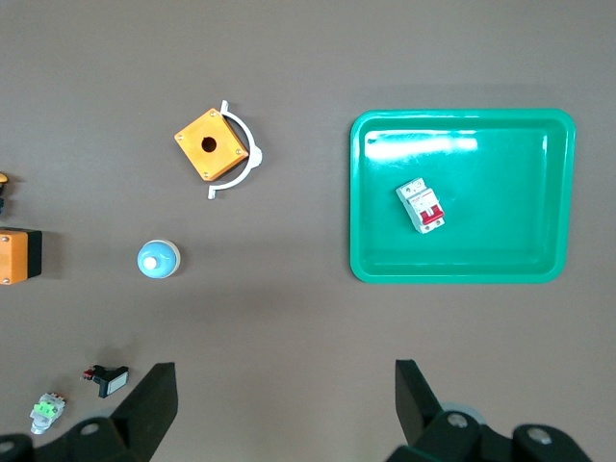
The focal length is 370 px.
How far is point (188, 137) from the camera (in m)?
0.529
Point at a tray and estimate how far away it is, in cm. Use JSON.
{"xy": [480, 173], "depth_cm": 58.2}
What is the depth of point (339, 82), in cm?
57.3
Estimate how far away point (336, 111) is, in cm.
57.9
